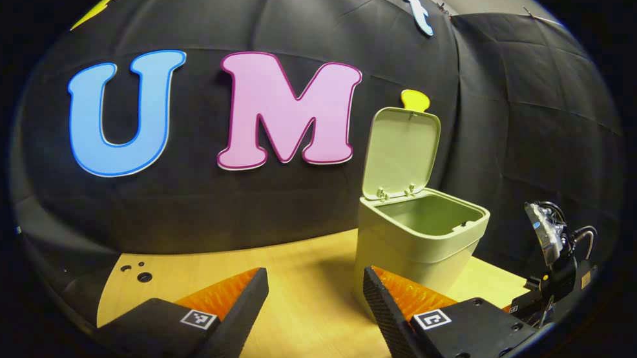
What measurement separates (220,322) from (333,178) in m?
0.527

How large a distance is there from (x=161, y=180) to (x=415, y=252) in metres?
0.502

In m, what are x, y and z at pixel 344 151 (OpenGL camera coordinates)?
(0.072, 0.086, -0.560)

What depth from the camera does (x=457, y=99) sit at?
77.8cm

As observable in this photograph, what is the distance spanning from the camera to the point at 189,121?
0.353 m

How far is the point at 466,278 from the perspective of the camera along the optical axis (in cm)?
41.7

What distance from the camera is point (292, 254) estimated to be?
57.9 centimetres

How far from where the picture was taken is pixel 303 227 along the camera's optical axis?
0.610 m

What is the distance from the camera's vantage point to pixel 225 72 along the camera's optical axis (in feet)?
1.161

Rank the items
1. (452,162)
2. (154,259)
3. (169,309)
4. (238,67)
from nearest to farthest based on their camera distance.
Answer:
(169,309), (238,67), (154,259), (452,162)

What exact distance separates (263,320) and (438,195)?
47.9cm

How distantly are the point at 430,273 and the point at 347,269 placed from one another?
32.7cm

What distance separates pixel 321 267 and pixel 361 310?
0.189m

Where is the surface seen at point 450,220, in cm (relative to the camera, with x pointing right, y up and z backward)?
(28.6, -10.0, -37.4)

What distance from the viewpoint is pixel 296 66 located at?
42.2 centimetres

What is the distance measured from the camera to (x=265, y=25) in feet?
1.149

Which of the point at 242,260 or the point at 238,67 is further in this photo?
the point at 242,260

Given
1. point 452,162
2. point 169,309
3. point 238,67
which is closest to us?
point 169,309

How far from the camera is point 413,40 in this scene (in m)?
0.568

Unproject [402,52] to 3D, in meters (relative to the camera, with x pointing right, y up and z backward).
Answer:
(0.302, 0.506, -0.559)

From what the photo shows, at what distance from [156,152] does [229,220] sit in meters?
0.263

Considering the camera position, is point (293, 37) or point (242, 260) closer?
point (293, 37)
